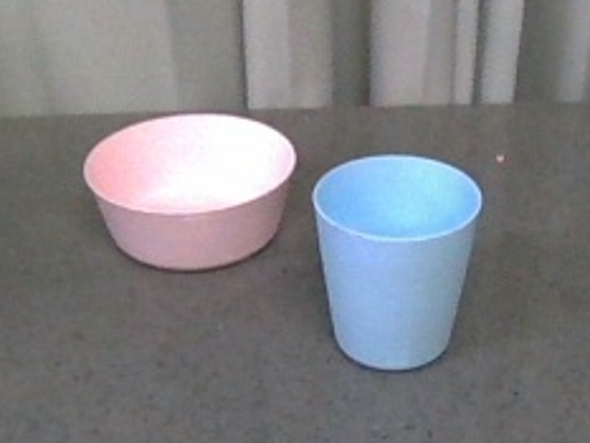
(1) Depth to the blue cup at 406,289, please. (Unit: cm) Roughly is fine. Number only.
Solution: 46
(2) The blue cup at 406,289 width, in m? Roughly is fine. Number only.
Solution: 0.07
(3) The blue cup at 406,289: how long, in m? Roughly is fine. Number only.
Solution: 0.10
